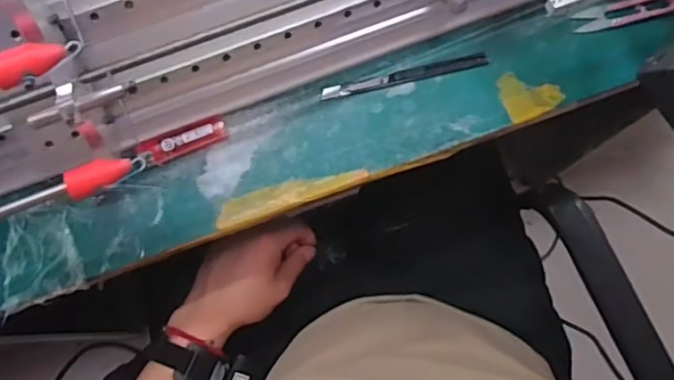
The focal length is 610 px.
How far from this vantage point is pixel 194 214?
0.511 meters

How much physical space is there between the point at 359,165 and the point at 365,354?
155 mm

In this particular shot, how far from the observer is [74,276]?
49.4 centimetres

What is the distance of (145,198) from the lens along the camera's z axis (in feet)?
1.670

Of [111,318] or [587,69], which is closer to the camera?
[587,69]

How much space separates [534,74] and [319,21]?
203 mm

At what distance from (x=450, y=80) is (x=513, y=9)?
3.66 inches

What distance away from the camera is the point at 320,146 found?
1.726 ft

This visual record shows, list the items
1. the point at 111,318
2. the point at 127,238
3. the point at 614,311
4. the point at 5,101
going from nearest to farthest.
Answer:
the point at 5,101, the point at 127,238, the point at 614,311, the point at 111,318

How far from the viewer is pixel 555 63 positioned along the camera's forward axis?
546 millimetres

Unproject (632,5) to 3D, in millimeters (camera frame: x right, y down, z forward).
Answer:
(270, -168, 555)

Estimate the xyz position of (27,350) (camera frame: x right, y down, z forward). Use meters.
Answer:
(-0.643, 0.332, 1.261)

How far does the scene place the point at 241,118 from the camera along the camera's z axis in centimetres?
52.7

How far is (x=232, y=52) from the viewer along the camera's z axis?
46.5 centimetres

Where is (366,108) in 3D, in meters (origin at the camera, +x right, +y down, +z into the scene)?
(0.026, -0.071, 0.533)

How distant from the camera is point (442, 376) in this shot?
413 millimetres

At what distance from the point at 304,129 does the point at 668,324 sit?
1149 mm

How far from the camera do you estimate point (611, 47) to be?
0.549 m

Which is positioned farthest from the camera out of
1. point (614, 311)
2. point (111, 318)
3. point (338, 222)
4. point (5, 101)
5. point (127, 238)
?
point (111, 318)

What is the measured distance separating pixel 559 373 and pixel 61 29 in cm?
57.6

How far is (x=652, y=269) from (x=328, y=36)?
115.3cm

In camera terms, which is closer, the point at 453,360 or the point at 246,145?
the point at 453,360
